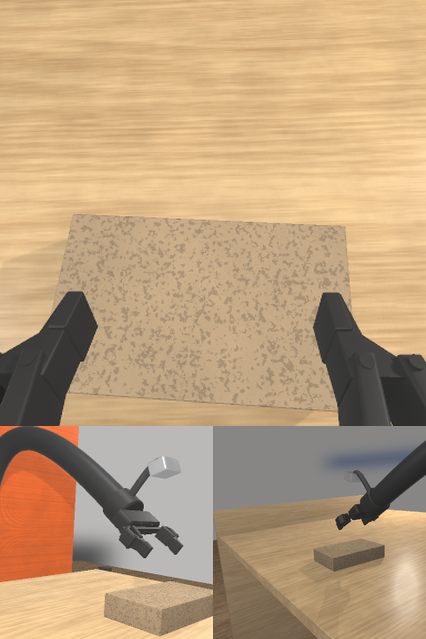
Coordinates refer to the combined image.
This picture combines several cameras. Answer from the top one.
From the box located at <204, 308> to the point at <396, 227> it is 17.2 centimetres.
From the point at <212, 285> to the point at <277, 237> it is 5.5 centimetres.
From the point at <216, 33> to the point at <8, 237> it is 28.3 centimetres.
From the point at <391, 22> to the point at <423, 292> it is 27.7 centimetres.
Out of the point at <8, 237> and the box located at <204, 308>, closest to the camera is the box located at <204, 308>.
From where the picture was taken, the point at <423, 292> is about 22.2 centimetres away.
